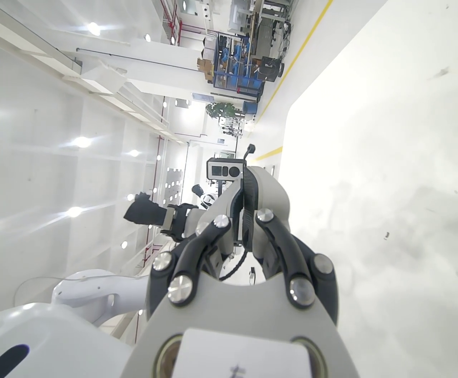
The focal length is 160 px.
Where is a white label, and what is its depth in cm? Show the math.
Position in the image: (247, 353)
Endpoints: (178, 353), (308, 353)
Size in the image = 308 - 178 = 130 px
Physical size ≈ 3.4 cm
Depth = focal length · physical size / size in the image = 160 · 3.4 / 130 = 4.2 cm
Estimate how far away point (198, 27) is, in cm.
597.9
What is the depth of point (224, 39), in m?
3.989
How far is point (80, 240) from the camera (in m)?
4.181
